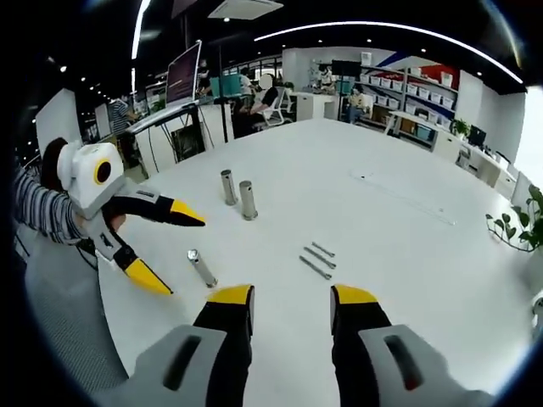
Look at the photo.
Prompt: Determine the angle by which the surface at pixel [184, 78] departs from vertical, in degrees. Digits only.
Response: 13

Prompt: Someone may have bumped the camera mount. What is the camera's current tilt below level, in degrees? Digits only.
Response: 38

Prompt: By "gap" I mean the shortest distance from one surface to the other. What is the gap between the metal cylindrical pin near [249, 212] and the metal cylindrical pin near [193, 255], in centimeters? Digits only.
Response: 11.7

